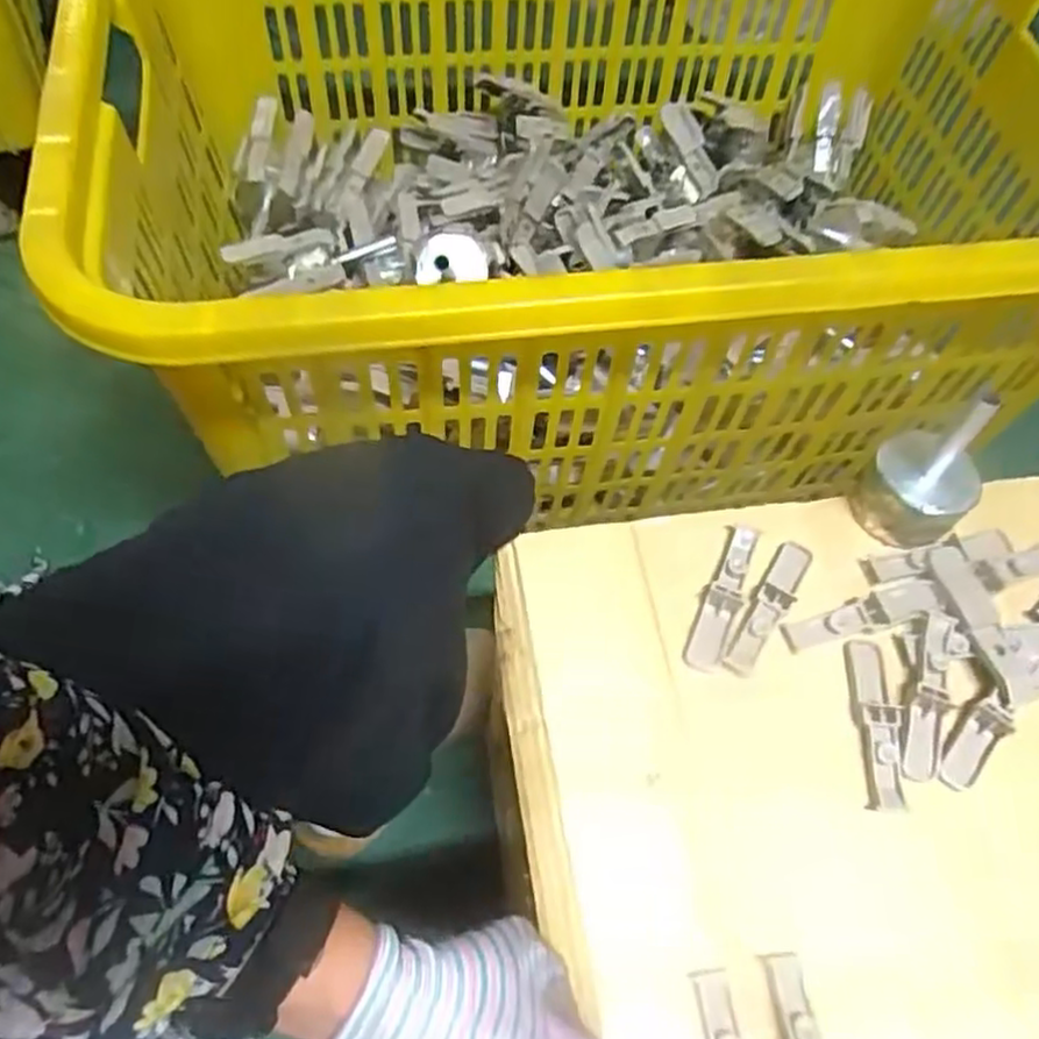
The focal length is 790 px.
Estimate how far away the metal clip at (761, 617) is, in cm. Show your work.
Endpoints: (803, 546), (730, 672)
Real size ~ 8.7 cm
Size in the image = sqrt((803 - 730)**2 + (672 - 546)**2) = 146 px
Depth = focal length * real size / size in the image = 790 * 8.7 / 146 = 47.1 cm
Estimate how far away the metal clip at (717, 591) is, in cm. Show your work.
Endpoints: (748, 527), (695, 670)
Real size ~ 9.2 cm
Size in the image = sqrt((748 - 695)**2 + (670 - 527)**2) = 153 px
Depth = focal length * real size / size in the image = 790 * 9.2 / 153 = 47.5 cm
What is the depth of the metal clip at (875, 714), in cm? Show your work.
Endpoints: (862, 639), (894, 810)
Real size ~ 9.7 cm
Size in the image = sqrt((894 - 862)**2 + (810 - 639)**2) = 174 px
Depth = focal length * real size / size in the image = 790 * 9.7 / 174 = 44.0 cm
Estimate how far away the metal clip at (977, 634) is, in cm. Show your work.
Endpoints: (938, 545), (1014, 702)
Real size ~ 10.1 cm
Size in the image = sqrt((1014 - 938)**2 + (702 - 545)**2) = 174 px
Depth = focal length * real size / size in the image = 790 * 10.1 / 174 = 45.9 cm
